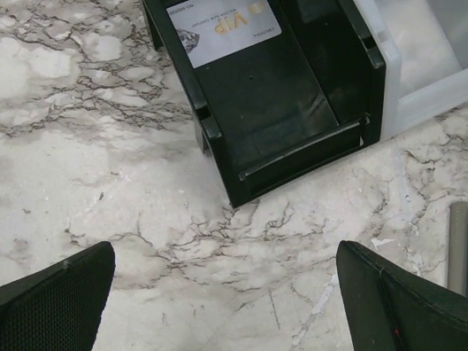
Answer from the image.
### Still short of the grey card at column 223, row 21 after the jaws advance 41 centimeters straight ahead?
No

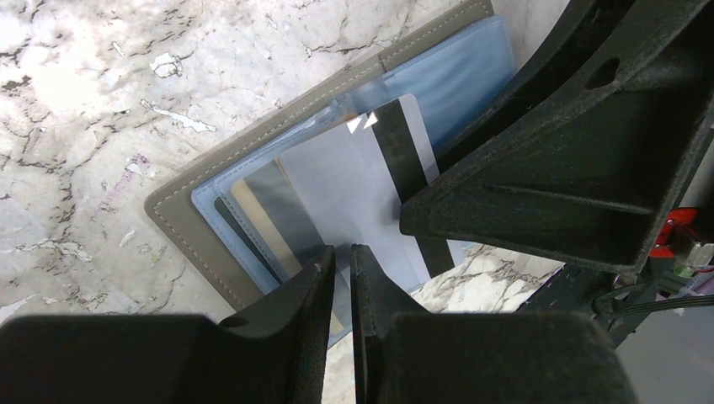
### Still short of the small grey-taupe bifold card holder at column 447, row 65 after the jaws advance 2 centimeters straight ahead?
Yes

